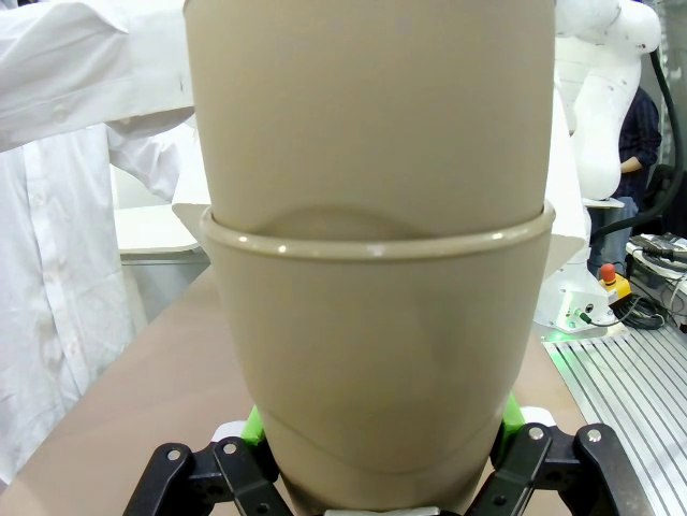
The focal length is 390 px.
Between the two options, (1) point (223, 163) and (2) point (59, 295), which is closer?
(1) point (223, 163)

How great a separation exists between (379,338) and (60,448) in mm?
450

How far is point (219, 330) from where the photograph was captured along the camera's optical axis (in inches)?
22.45

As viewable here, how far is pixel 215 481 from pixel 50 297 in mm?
461

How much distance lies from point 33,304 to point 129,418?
0.186 m

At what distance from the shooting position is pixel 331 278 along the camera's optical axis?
2.47 inches

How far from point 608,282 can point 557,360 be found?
301 mm

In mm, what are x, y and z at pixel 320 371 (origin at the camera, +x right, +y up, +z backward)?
(-4, -20, -72)

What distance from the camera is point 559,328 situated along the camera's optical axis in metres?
0.738

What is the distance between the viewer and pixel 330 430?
0.260ft

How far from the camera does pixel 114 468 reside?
306mm

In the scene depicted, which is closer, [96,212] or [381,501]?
[381,501]

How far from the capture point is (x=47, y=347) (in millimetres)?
391

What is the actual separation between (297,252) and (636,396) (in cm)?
74.1

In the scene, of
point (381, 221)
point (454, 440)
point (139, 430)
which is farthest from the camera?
point (139, 430)

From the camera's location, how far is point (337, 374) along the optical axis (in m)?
0.072

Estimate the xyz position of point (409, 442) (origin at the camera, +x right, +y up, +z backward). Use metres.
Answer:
(0.014, -0.039, -0.079)

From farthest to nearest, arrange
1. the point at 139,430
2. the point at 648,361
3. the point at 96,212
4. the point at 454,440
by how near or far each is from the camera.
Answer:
the point at 648,361, the point at 96,212, the point at 139,430, the point at 454,440

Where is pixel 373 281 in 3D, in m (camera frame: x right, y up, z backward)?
(0.005, -0.003, -0.062)

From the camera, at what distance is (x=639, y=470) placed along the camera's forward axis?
1.252ft

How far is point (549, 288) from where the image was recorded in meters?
0.755

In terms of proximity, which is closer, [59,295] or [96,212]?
[59,295]
